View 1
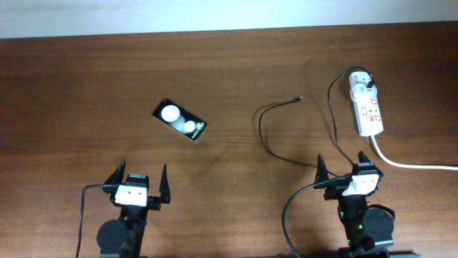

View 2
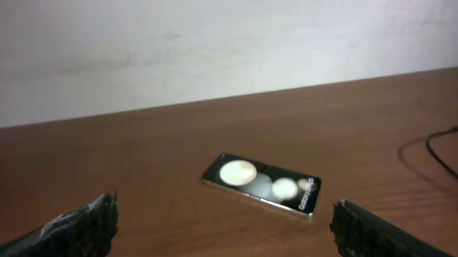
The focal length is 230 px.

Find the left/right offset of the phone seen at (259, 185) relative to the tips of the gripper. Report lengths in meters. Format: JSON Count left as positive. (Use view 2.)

{"left_m": -0.043}

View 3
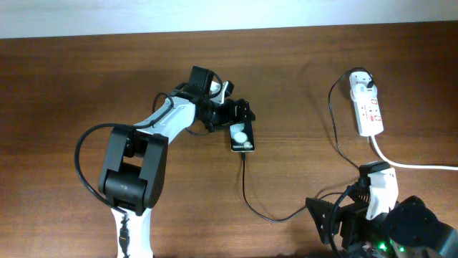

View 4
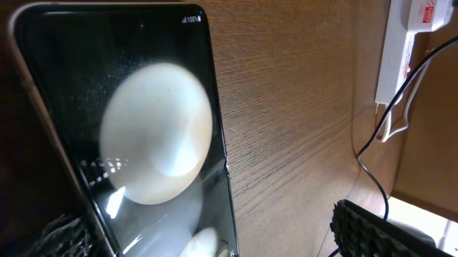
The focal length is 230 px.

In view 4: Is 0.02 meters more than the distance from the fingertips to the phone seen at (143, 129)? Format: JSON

{"result": false}

